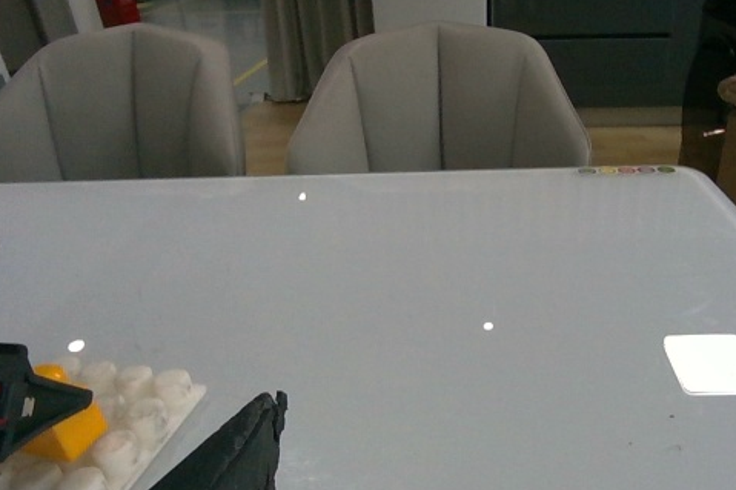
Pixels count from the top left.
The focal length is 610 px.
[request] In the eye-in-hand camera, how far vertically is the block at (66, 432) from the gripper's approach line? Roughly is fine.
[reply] Down 0.21 metres.
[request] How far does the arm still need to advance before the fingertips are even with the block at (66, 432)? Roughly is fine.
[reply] ~0.20 metres.
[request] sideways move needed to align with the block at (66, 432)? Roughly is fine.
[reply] Left 0.25 metres.
